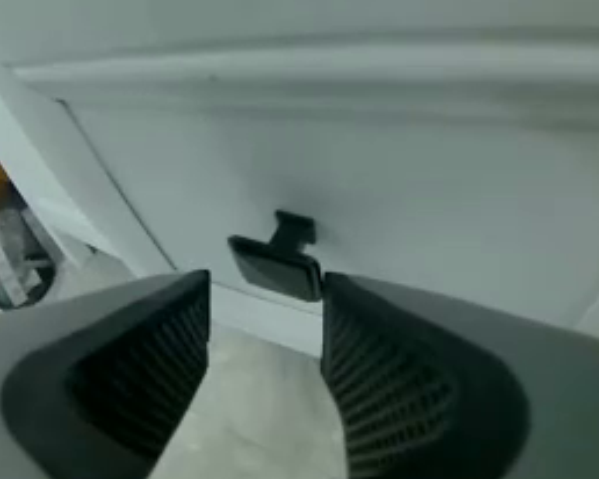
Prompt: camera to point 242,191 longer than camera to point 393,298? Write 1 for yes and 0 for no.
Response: 1

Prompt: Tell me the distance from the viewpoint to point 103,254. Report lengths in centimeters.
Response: ~87.2 centimetres

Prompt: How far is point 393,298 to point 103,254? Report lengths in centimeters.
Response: ~94.5 centimetres

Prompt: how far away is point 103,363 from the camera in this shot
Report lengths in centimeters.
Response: ~6.6 centimetres

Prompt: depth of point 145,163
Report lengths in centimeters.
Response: ~11.8 centimetres

